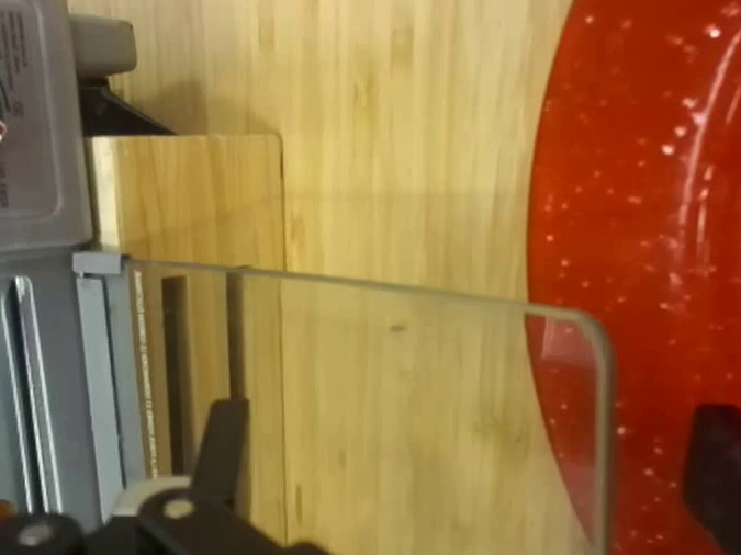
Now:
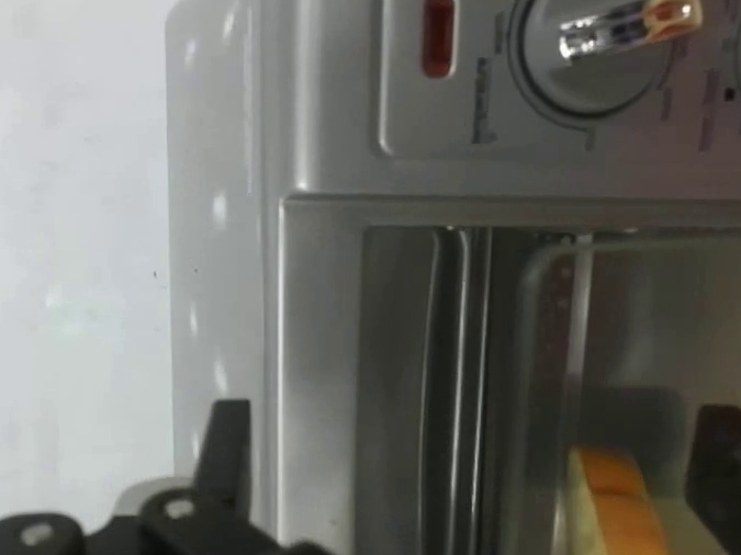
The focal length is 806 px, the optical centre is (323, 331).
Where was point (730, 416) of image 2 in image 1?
on the gripper
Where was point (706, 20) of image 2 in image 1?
out of view
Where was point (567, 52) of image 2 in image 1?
out of view
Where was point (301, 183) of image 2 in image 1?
out of view
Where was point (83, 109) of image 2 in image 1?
out of view
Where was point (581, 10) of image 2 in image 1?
out of view
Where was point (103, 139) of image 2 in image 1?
out of view
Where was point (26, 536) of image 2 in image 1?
on the gripper
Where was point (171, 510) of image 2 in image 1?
on the gripper
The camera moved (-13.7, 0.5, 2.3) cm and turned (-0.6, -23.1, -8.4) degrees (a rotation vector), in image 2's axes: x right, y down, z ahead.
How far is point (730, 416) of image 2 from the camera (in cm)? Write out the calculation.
Same point in image 1: it moves with the camera, so can't triangulate
Depth ≈ 14.8 cm
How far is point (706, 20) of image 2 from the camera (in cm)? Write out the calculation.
Same point in image 1: out of view, so can't triangulate
Depth ≈ 21.0 cm
